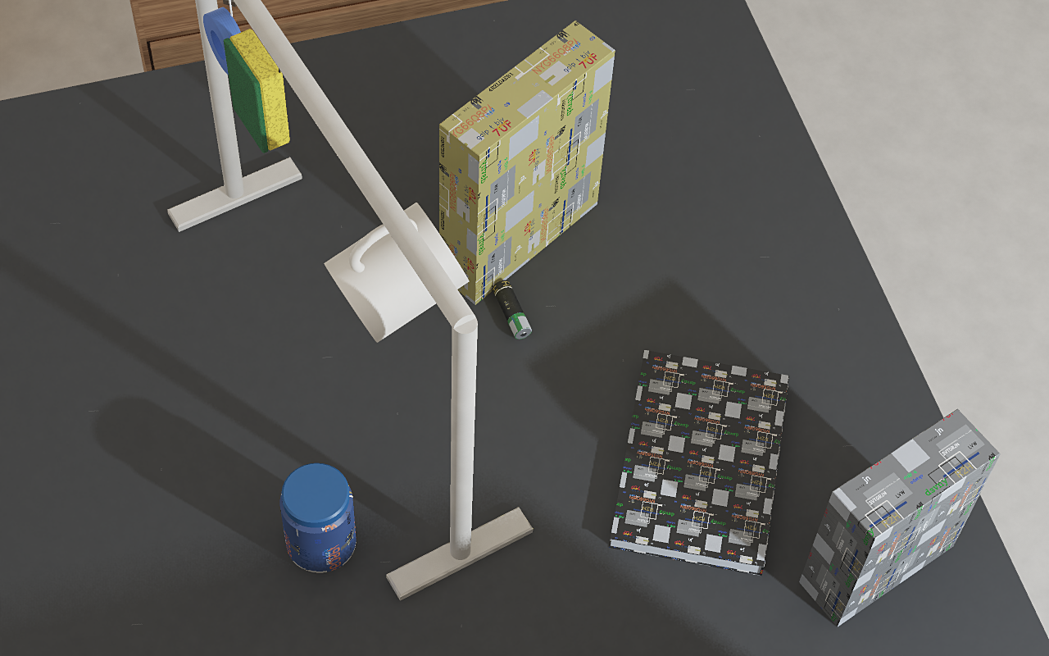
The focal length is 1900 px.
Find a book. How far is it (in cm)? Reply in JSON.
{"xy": [701, 463], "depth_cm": 205.4}
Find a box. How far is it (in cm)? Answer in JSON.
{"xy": [524, 157], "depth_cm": 203.0}
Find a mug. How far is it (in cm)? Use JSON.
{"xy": [390, 276], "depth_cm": 173.4}
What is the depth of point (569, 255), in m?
2.22
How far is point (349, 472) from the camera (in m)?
2.06
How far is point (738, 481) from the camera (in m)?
2.04
